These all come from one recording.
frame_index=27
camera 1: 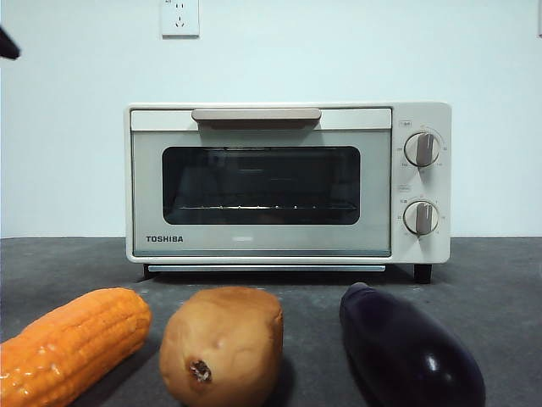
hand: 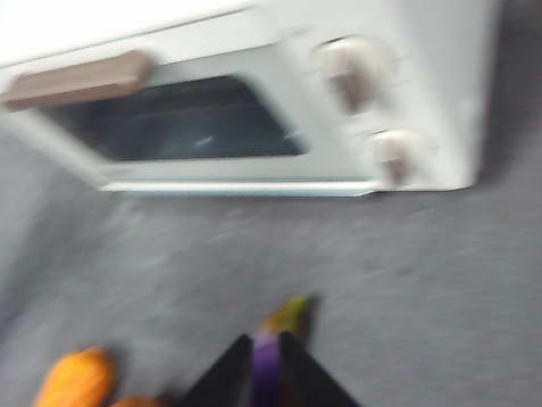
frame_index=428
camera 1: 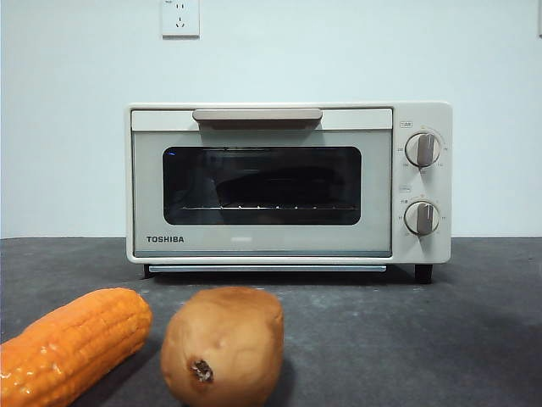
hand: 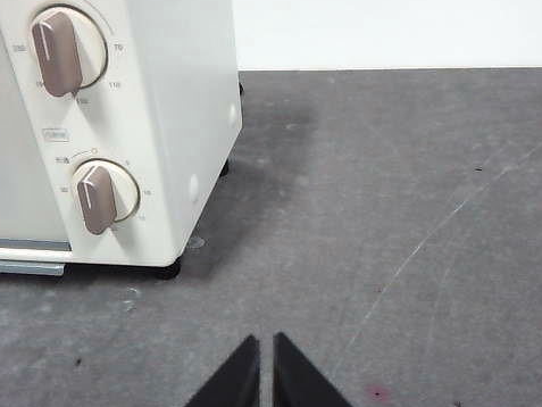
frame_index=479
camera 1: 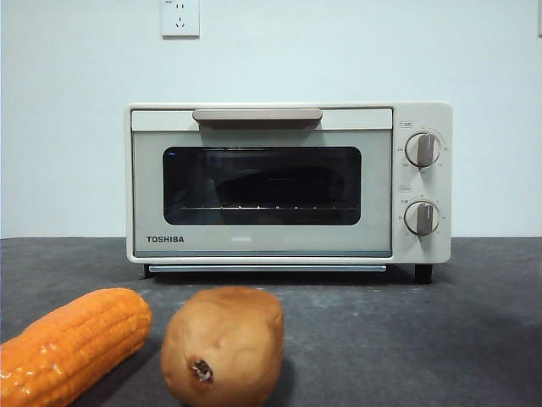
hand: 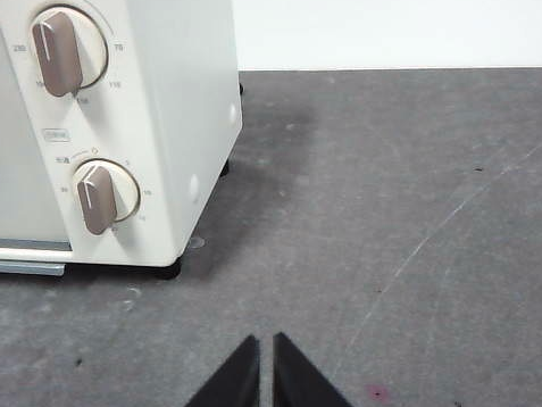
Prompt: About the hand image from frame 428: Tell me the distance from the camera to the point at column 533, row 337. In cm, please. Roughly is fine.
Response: 27

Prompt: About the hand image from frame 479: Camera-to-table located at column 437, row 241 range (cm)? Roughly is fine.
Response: 35

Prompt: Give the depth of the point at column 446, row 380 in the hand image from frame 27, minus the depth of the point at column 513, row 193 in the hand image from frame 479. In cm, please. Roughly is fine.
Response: -9

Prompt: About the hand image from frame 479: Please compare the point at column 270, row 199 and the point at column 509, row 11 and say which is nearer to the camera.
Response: point at column 270, row 199

